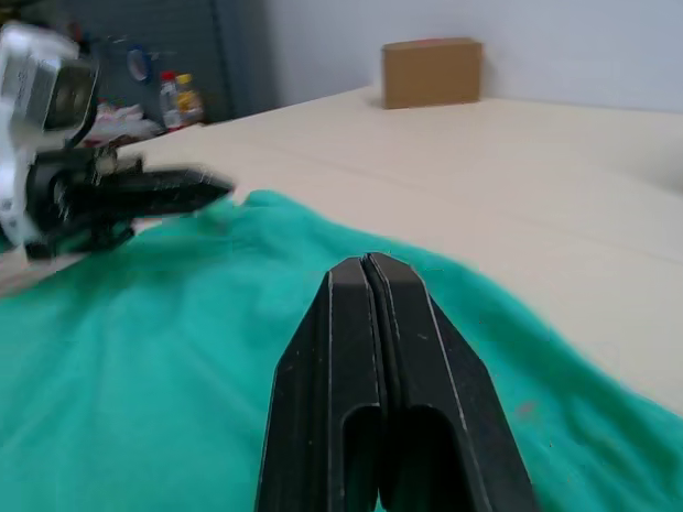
- depth to the spot at pixel (407, 334): 0.07 m.
- distance from the spot at pixel (552, 496) to the spot at pixel (230, 237): 0.23 m.
- nearer item, the spot at pixel (230, 237) vs the spot at pixel (479, 84): The spot at pixel (230, 237).
- the spot at pixel (552, 496) vs the spot at pixel (248, 340) farther: The spot at pixel (248, 340).
- spatial distance the spot at pixel (248, 340) to the spot at pixel (407, 334): 0.16 m.
- foreground pick, the spot at pixel (204, 480) vs the spot at pixel (253, 301): The spot at pixel (204, 480).
